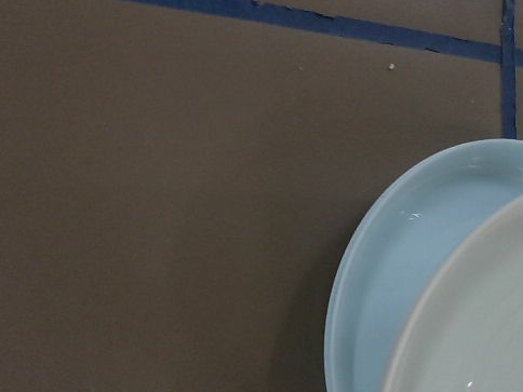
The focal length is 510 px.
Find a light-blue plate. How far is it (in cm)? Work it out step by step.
Location: (407, 265)
Edges: (326, 382), (520, 140)
Apparent size = sqrt((520 - 326)^2 + (382 - 140)^2) = 310 px
Real size: about 13.7 cm
Distance from the camera = focal length * real size / apparent size = 510 * 13.7 / 310 = 22.5 cm
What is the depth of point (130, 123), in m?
0.200
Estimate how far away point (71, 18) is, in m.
0.195
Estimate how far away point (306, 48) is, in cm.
22.6
